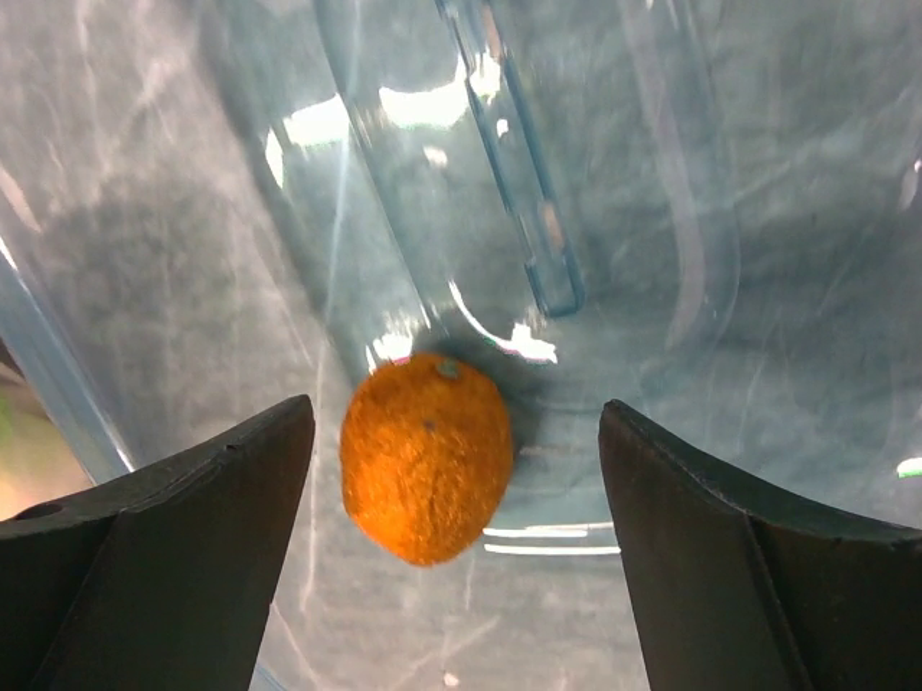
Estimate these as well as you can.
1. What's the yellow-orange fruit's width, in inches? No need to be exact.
2 inches
